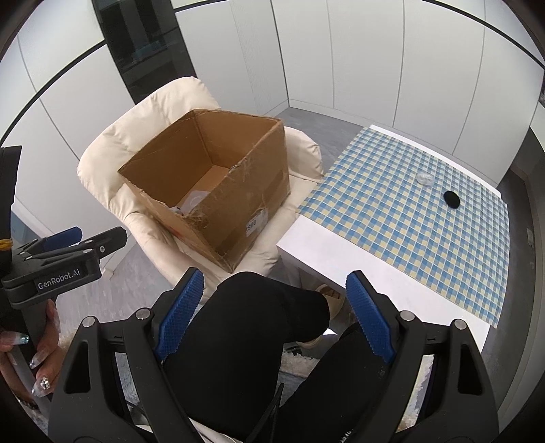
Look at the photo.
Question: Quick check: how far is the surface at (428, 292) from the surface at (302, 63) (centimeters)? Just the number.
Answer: 155.9

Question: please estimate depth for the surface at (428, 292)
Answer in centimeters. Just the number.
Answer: 30.9

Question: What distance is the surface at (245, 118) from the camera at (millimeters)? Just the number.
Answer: 440

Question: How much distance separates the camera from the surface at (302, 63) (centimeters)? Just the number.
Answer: 122.9

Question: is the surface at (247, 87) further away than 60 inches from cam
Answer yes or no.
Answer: no

